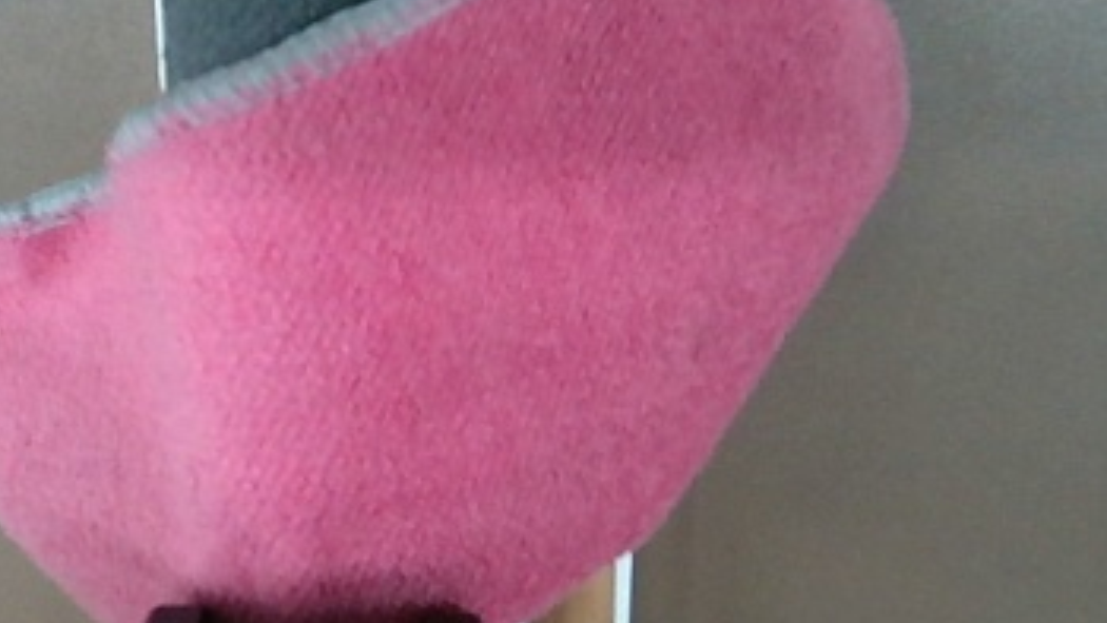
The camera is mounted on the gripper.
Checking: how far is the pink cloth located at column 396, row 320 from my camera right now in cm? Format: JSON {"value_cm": 15.3}
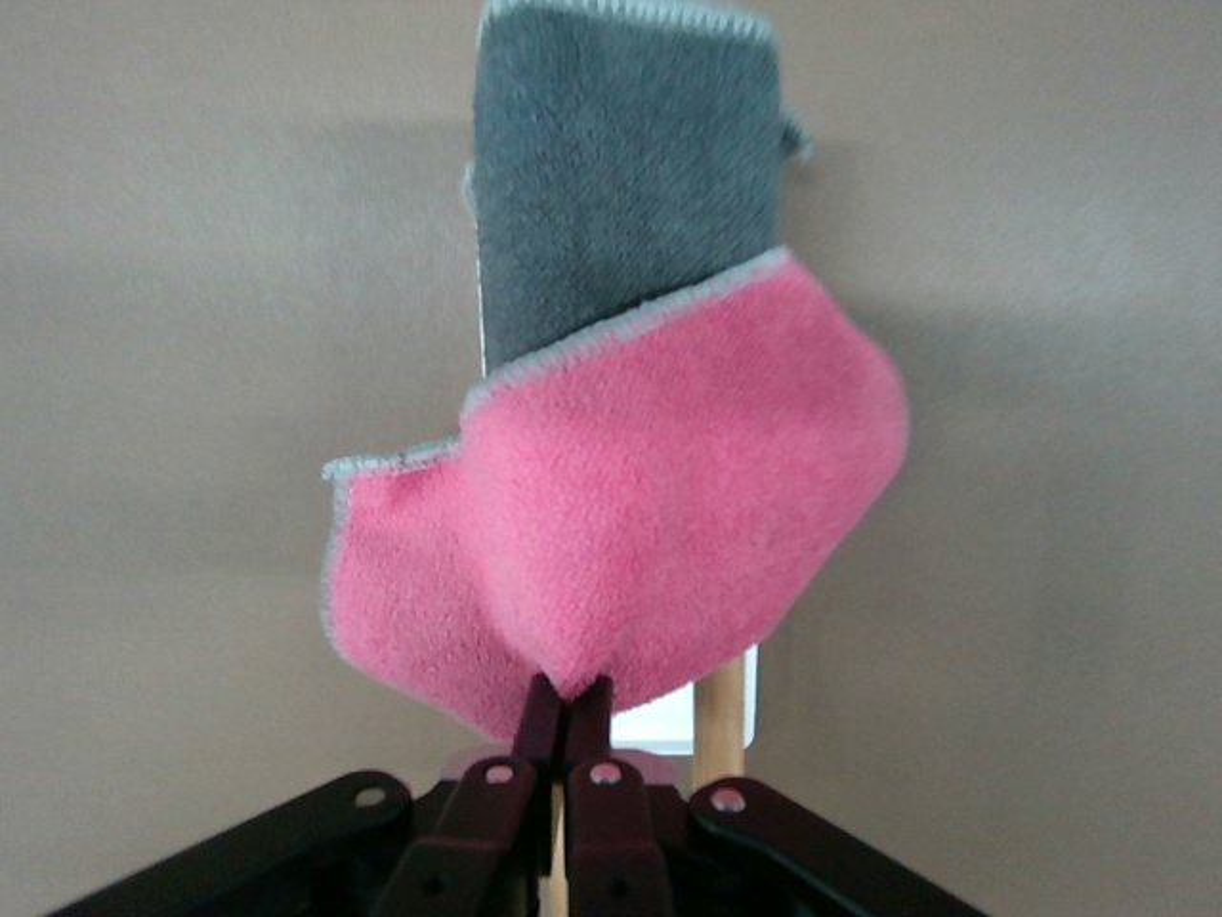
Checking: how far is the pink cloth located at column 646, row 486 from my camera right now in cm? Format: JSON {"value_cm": 16.0}
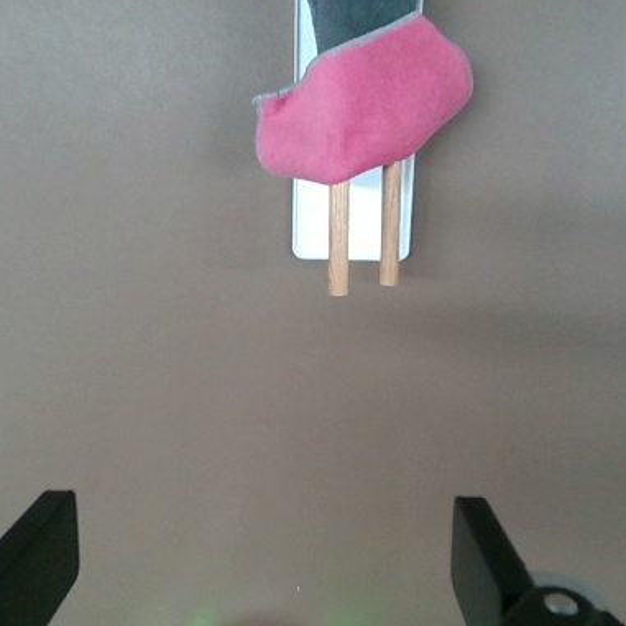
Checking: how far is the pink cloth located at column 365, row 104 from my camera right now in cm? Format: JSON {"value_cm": 43.5}
